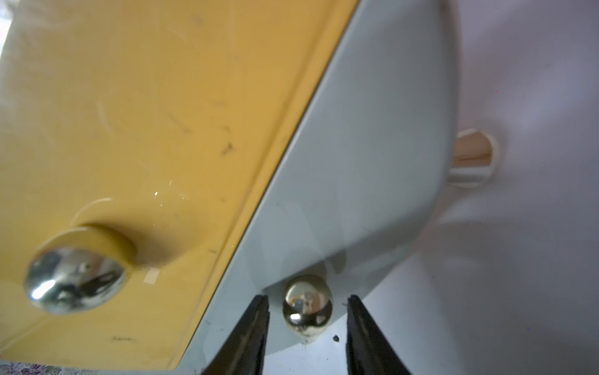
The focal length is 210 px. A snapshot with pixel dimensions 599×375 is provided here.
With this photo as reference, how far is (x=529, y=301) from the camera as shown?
76 millimetres

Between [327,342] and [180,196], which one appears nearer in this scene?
[180,196]

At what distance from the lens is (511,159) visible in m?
0.092

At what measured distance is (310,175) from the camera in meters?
0.063

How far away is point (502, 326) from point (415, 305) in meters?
0.036

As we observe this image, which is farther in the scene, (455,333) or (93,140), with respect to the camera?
(455,333)

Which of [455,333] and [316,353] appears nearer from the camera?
[455,333]

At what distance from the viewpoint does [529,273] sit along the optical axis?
0.257 ft

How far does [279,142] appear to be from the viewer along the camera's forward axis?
0.056 m

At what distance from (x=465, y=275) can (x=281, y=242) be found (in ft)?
0.283

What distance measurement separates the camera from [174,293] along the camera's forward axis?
88 mm

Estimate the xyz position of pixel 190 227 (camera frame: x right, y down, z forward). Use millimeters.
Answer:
(-37, 13, 70)

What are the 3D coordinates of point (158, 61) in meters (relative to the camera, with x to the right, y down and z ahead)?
(-0.031, -0.025, 0.045)

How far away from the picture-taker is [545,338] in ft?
0.231

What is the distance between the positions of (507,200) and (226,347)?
122 millimetres

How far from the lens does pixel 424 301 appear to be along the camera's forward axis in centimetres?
10.8

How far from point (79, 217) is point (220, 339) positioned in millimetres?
83
